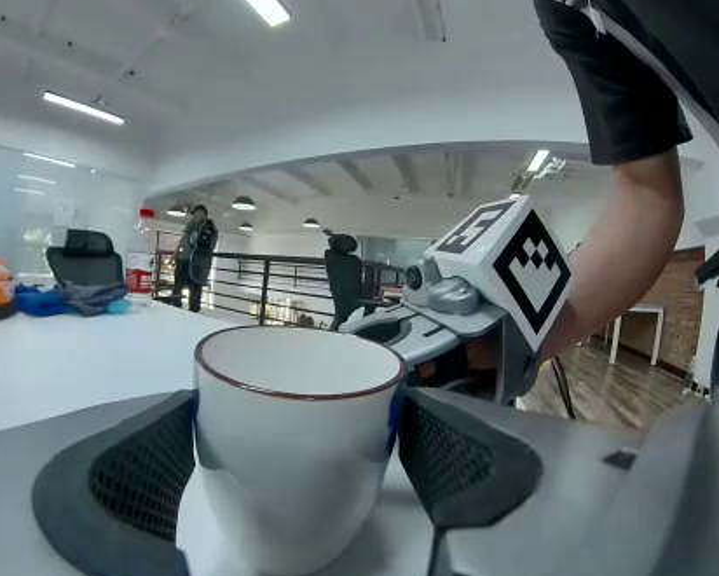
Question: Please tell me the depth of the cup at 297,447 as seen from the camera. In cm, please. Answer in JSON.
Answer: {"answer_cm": 6}

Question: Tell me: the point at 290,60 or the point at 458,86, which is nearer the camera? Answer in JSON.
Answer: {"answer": "point at 458,86"}

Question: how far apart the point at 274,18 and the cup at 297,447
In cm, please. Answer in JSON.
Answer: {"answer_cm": 258}

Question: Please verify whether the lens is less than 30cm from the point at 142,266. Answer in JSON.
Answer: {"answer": false}

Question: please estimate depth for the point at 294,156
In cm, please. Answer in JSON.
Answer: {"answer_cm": 281}

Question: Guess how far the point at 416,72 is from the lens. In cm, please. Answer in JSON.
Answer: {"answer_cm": 231}

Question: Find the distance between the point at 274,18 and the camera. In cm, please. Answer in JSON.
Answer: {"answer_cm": 137}

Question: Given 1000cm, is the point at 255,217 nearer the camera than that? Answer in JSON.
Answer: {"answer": true}

